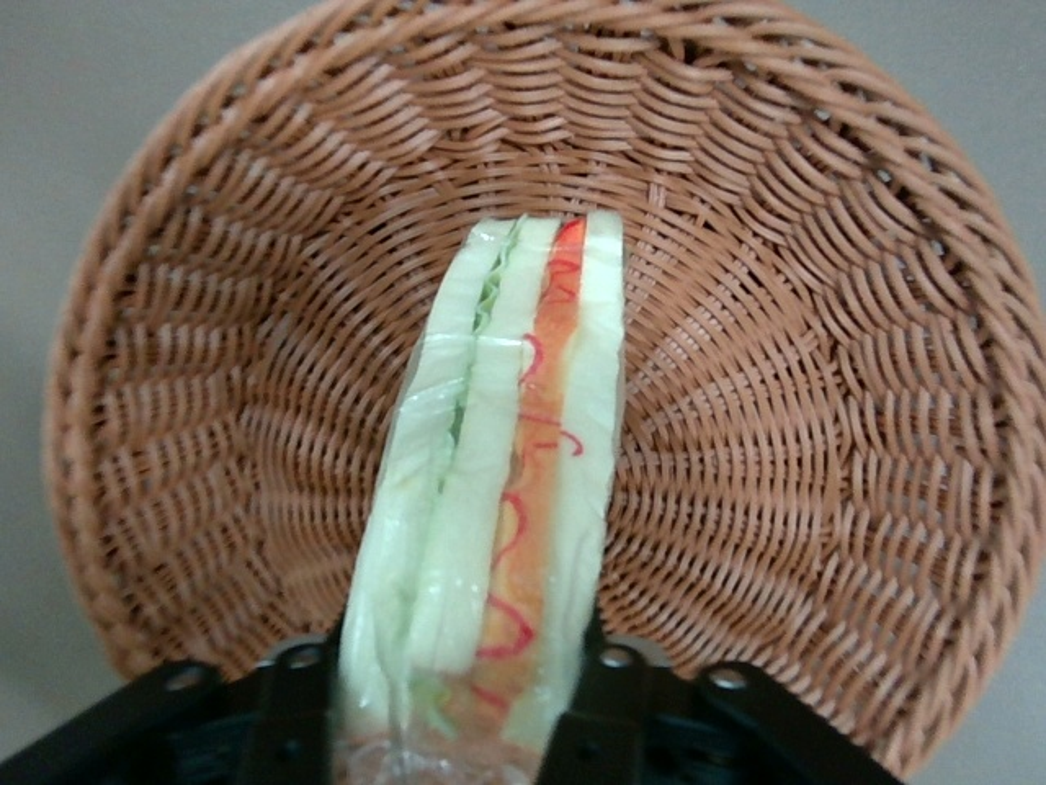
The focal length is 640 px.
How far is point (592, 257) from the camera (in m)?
0.185
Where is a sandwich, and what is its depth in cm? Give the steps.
Position in the image: (499, 491)
Edge pixels: (377, 481), (606, 523)
Apparent span = sqrt((606 - 377)**2 + (523 - 481)**2) = 233 px
Physical span ~ 5.2 cm
Distance from the camera = focal length * physical span / apparent span = 640 * 5.2 / 233 = 14.3 cm
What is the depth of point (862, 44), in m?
0.203
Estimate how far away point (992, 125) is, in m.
0.205
